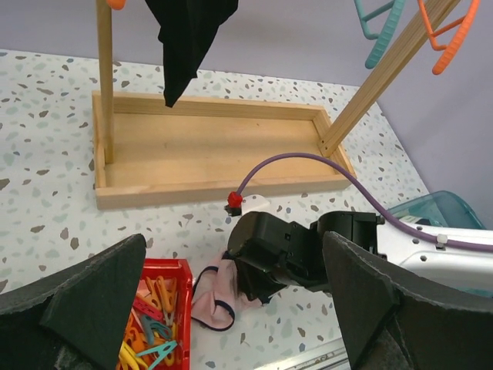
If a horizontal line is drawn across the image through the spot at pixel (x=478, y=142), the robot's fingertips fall below it.
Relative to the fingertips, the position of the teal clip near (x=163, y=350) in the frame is lower.
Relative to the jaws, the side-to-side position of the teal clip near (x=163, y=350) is 4.5 inches left.
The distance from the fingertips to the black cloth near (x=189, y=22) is 11.7 inches.
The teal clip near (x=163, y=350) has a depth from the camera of 16.5 inches.
